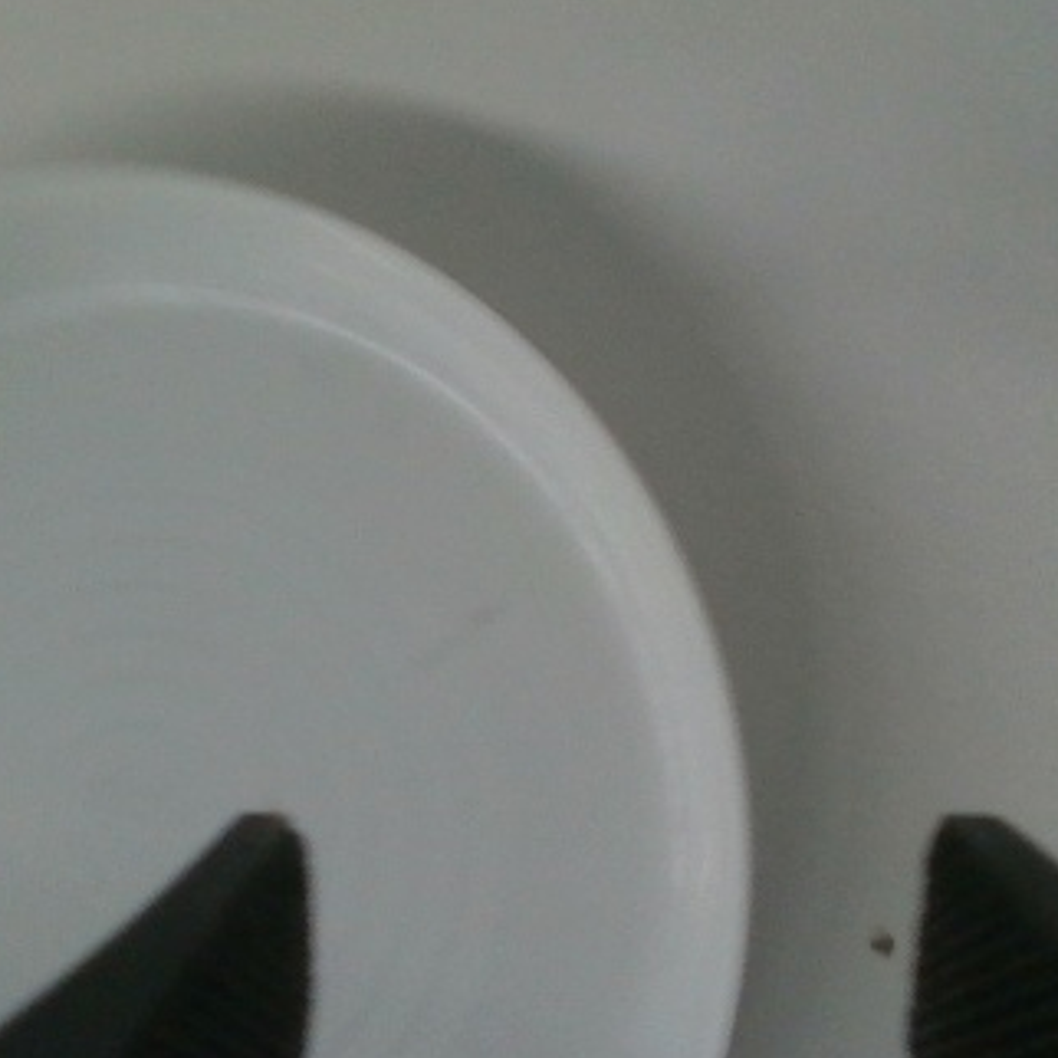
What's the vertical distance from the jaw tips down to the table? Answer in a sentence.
To bring its tips level with the table, the hand must descend 0.084 metres.

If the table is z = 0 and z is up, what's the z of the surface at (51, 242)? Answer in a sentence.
The surface at (51, 242) is 0.000 metres above the table.

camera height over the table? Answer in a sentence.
The lens's height over the table is 0.203 metres.

